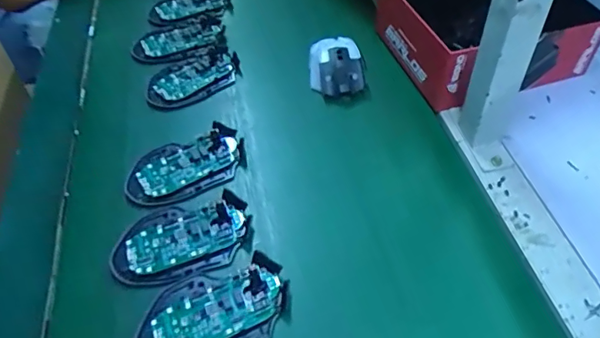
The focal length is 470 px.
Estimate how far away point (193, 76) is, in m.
0.582
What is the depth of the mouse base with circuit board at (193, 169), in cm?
48.5
